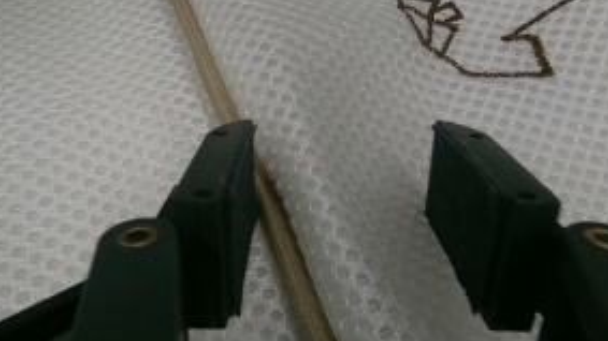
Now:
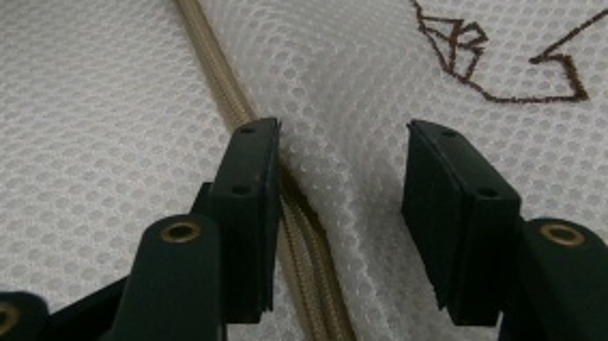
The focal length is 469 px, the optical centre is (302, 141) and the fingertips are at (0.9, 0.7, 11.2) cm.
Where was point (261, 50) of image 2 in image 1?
[244, 41]
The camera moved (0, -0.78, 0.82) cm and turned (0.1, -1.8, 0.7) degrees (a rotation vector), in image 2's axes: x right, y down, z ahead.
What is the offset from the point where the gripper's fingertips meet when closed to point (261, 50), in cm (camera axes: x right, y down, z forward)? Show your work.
Same point in image 1: (244, 41)
Lens distortion: small
Without the rotation = (244, 41) rotated by (-0.1, 1.8, -0.7) degrees = (258, 43)
Disparity in y = 43 − 50 = -7 px, too small to triangulate
Estimated depth ≈ 11.2 cm
Right of the camera = (x − centre x) × depth / focal length = (261 − 302) × 11.2 / 469 = -1.0 cm
Down from the camera = (y − centre y) × depth / focal length = (50 − 141) × 11.2 / 469 = -2.2 cm
Offset = (right, down, depth) − fingertips = (-1.0, -2.2, 11.2) − (0.9, 0.7, 11.2) = (-1.9, -2.9, 0.0) cm
If I closed now, would that point be between the fingertips? no
